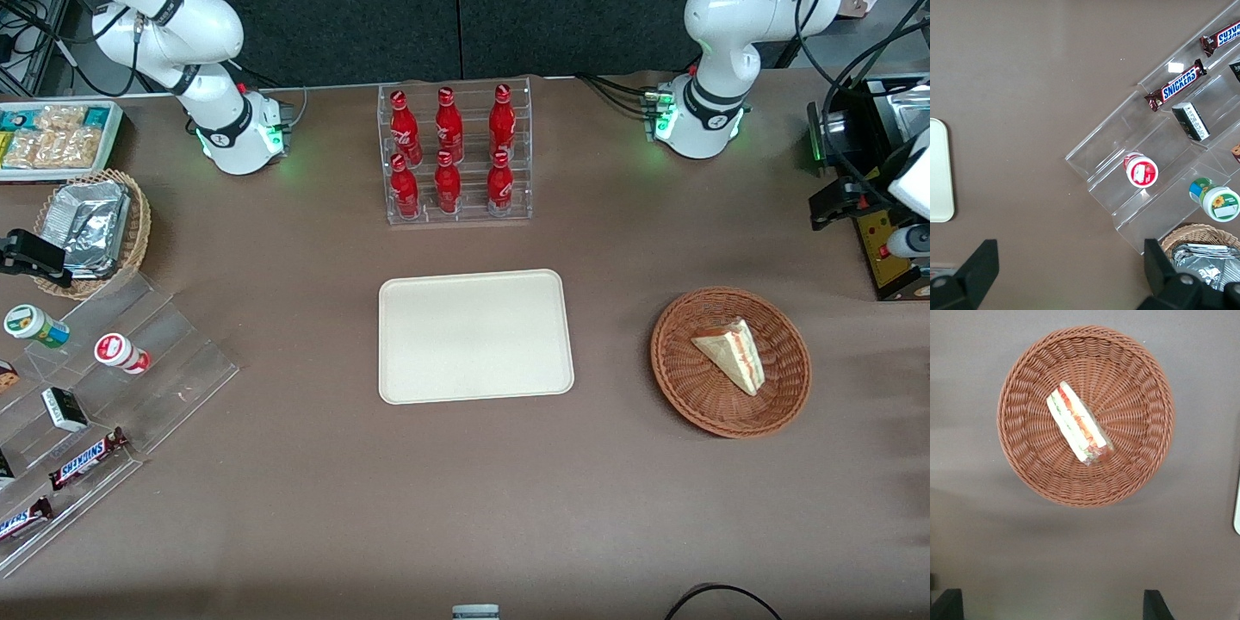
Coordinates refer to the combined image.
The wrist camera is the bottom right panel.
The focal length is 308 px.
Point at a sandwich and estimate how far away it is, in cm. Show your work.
Pixel: (1078, 424)
Edges: (1062, 433), (1091, 414)
Span in pixels = √((1091 − 1062)² + (433 − 414)²) = 35 px
Physical span ≈ 5.7 cm
Depth = focal length × physical span / span in pixels = 308 × 5.7 / 35 = 50.2 cm
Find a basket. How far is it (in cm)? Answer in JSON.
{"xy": [1029, 461], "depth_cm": 56.0}
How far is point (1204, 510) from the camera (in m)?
0.600
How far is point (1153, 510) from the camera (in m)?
0.605
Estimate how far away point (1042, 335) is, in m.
0.520
